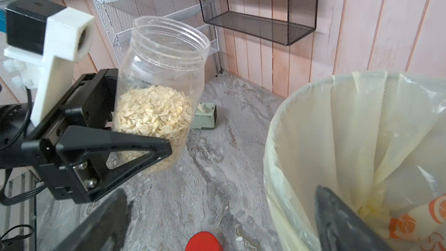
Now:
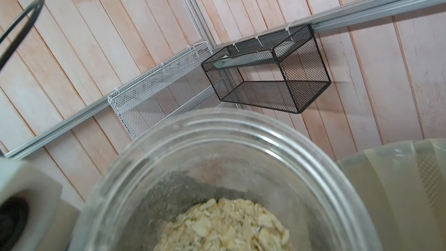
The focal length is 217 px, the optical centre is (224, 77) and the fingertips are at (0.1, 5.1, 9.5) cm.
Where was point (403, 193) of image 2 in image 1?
[367, 102]
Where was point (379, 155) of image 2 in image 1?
[362, 76]
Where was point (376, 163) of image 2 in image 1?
[358, 81]
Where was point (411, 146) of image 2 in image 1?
[385, 73]
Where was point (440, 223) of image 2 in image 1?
[380, 123]
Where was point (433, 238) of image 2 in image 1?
[373, 132]
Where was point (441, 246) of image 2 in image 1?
[375, 138]
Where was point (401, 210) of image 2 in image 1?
[361, 114]
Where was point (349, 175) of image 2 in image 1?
[335, 88]
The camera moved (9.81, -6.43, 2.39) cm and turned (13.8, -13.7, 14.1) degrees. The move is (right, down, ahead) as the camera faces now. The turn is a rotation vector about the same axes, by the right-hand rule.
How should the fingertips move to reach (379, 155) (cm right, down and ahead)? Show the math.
Same point in image 1: (362, 76)
Lens distortion: small
With the camera's turn undone = (362, 76) rotated by (-13.8, 13.7, -14.1) degrees = (453, 85)
Disparity in x = 453 - 379 = 74 px
Pixels from centre = 453 - 224 = 229 px
Depth = (focal length * move right - pixels from centre * move ahead) / disparity = (217 * 9.81 - 229 * 2.39) / 74 = (2128.77 - 547.31) / 74 = 1581.46 / 74 = 21.4 cm
Right of the camera ~ 15.4 cm
Down from the camera ~ 7.2 cm
From the fingertips = (right, down, depth) - fingertips = (15.4, 7.2, 21.4) - (0.1, 5.1, 9.5) = (15.3, 2.1, 11.9) cm
Would the fingertips close on that exact spot? no
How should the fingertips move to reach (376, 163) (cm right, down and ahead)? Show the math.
Same point in image 1: (358, 81)
Lens distortion: small
With the camera's turn undone = (358, 81) rotated by (-13.8, 13.7, -14.1) degrees = (450, 92)
Disparity in x = 450 - 376 = 74 px
Pixels from centre = 450 - 224 = 226 px
Depth = (focal length * move right - pixels from centre * move ahead) / disparity = (217 * 9.81 - 226 * 2.39) / 74 = (2128.77 - 540.14) / 74 = 1588.63 / 74 = 21.5 cm
Right of the camera ~ 15.2 cm
Down from the camera ~ 8.0 cm
From the fingertips = (right, down, depth) - fingertips = (15.2, 8.0, 21.5) - (0.1, 5.1, 9.5) = (15.1, 2.9, 12.0) cm
Would the fingertips close on that exact spot? no
